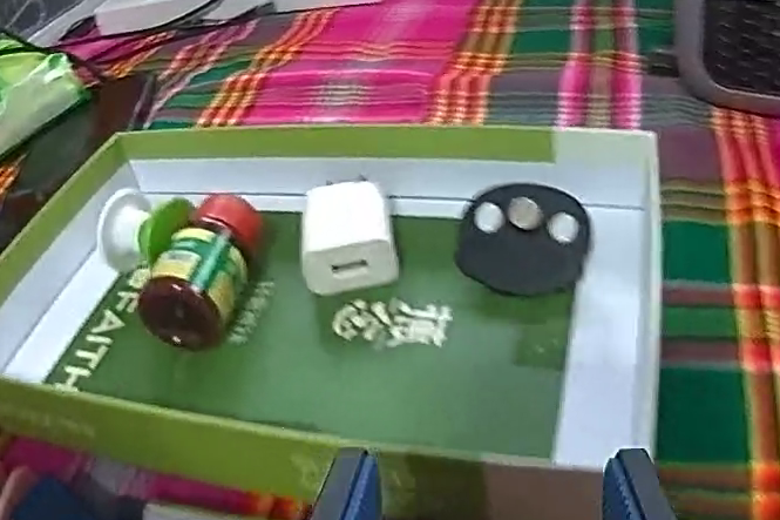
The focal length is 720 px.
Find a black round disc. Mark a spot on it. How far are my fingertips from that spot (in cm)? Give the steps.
Where the fingertips would meet: pixel (491, 487), depth: about 12.9 cm
Black round disc: pixel (524, 238), depth: about 24.5 cm
Forward = object depth - fingertip depth = 24.5 - 12.9 = 11.6 cm
Right of the fingertips: about 1.2 cm
Down from the fingertips: about -5.3 cm
Straight-line distance = sqrt(forward^2 + right^2 + down^2) = sqrt(11.6^2 + 1.2^2 + (-5.3)^2) = 12.8 cm
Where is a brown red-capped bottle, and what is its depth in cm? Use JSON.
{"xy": [201, 279], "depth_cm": 22.8}
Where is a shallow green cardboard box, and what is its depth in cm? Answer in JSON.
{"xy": [614, 309], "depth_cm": 23.9}
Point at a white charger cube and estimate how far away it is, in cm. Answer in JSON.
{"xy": [350, 238], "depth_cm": 24.7}
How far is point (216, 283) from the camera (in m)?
0.234
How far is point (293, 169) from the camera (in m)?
0.296
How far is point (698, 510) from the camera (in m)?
0.183
